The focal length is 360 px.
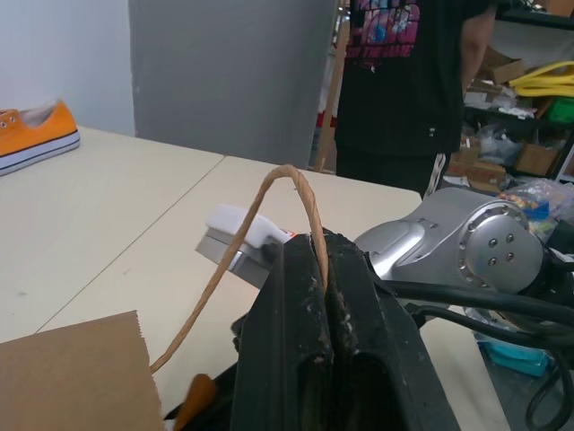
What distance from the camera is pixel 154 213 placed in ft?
1.512

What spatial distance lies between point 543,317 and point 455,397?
0.176 meters

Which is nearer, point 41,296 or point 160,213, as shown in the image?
point 41,296

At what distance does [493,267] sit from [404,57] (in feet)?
2.615

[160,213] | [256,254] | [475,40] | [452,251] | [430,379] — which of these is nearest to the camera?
[430,379]

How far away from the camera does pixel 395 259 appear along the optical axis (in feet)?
0.630

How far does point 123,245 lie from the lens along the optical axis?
39.4 cm

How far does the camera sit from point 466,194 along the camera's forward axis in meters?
0.213

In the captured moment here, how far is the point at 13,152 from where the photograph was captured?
498mm

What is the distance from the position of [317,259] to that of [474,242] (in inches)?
6.04

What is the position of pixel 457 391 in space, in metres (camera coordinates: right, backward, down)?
(0.134, -0.277, 0.138)

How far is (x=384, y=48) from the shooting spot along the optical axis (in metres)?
0.867

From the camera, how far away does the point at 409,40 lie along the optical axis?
2.785 feet

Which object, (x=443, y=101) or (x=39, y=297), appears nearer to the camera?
(x=39, y=297)

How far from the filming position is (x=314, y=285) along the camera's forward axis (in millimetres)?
67

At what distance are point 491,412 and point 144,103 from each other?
93.6cm

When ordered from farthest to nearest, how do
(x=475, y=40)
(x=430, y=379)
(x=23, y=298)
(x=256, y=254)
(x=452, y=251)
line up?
(x=475, y=40) > (x=23, y=298) > (x=452, y=251) > (x=256, y=254) > (x=430, y=379)

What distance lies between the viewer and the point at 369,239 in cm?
21.3

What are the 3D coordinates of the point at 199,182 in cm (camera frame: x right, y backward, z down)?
(-13.8, -55.7, -5.4)

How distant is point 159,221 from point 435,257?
1.149 ft

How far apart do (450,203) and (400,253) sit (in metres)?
0.050

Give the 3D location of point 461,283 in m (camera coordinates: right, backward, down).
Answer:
(0.099, -0.200, 0.038)

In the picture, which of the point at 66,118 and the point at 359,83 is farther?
the point at 359,83
